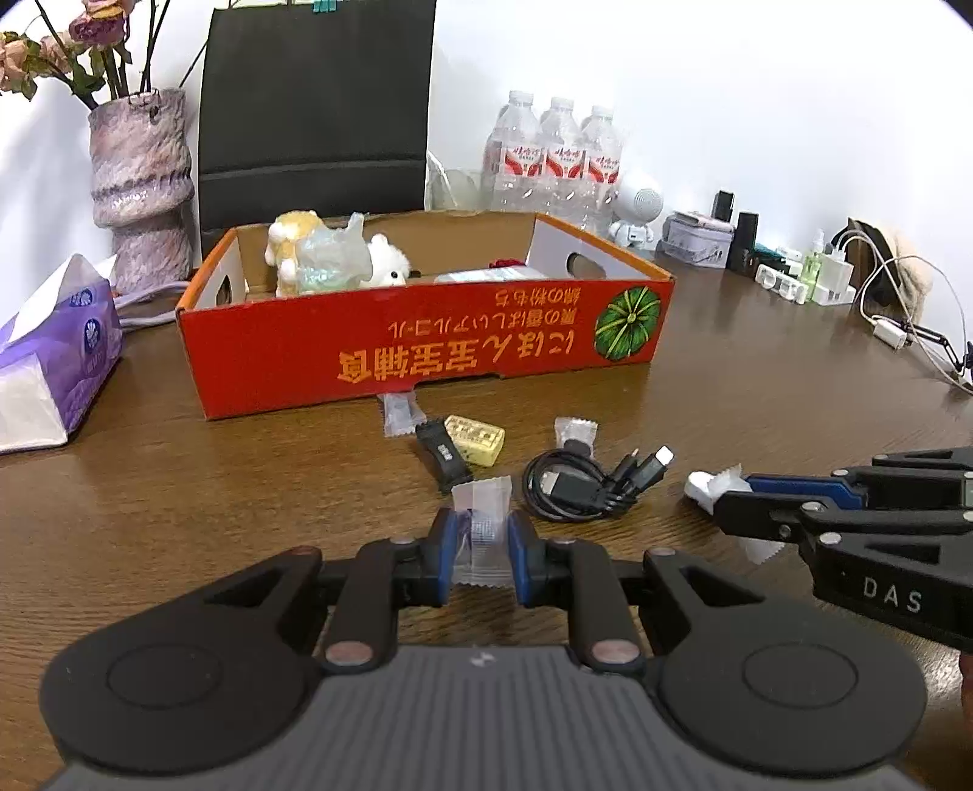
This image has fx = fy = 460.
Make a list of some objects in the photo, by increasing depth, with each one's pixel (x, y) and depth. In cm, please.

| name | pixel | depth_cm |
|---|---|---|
| black coiled cable | [600, 495] | 20.1 |
| black USB drive | [452, 470] | 21.3 |
| red cardboard box | [249, 350] | 22.5 |
| yellow eraser | [478, 443] | 23.0 |
| stone flower vase | [140, 156] | 32.4 |
| yellow plush toy | [290, 227] | 34.7 |
| white plush toy | [390, 266] | 38.4 |
| black paper bag | [326, 114] | 38.8 |
| plastic water bottle | [512, 169] | 53.8 |
| plastic water bottle | [603, 144] | 55.7 |
| plastic water bottle | [558, 191] | 57.9 |

